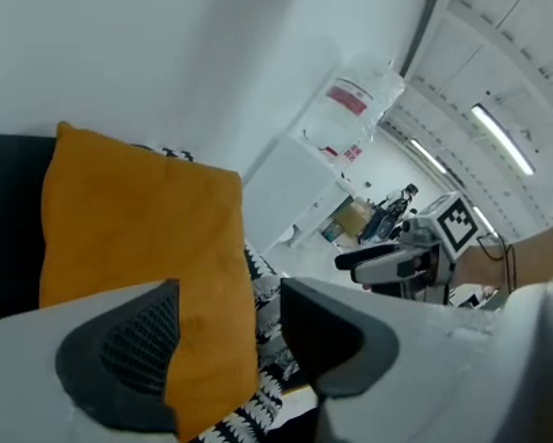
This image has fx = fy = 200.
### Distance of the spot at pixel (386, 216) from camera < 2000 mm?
no

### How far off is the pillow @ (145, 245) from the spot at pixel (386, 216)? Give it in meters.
4.600 m

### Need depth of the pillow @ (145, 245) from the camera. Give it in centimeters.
24.2 cm

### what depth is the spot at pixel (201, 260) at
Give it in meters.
0.313 m

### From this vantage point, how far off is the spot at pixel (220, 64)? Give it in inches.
13.6 in

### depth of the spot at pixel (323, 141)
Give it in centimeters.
83.1 cm

